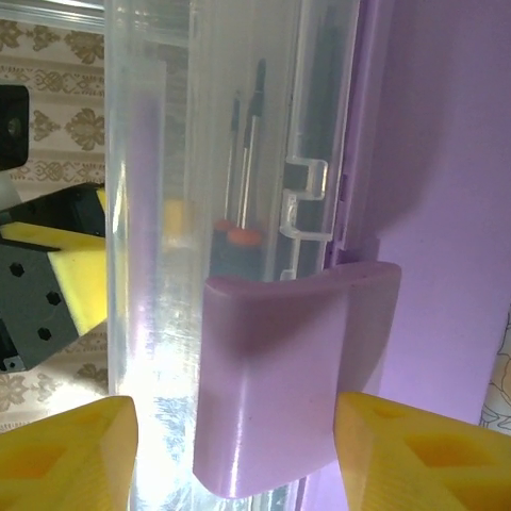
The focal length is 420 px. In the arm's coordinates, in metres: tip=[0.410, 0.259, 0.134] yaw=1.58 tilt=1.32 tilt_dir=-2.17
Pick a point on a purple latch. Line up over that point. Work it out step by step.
Purple latch: pixel (297, 373)
Where the gripper would land: (236, 413)
Offset right in the picture ≈ 0.011 m
Offset up in the picture ≈ 0.009 m
Picture right, in the arm's axes = (cos(yaw), sin(yaw)) = (cos(1.58), sin(1.58)) = (-0.009, 1.000)
Picture up, in the arm's axes = (-sin(yaw), cos(yaw)) = (-1.000, -0.009)
Move = offset right * picture right + offset up * picture up = 0.011 * (-0.009, 1.000) + 0.009 * (-1.000, -0.009) = (-0.009, 0.011) m
Goal = tip + move = (0.410, 0.259) + (-0.009, 0.011) = (0.401, 0.270) m
Distance to move = sqrt((-0.009)^2 + 0.011^2) = 0.014 m
Already lined up (within 0.02 m)? 0.014 < 0.02, so yes
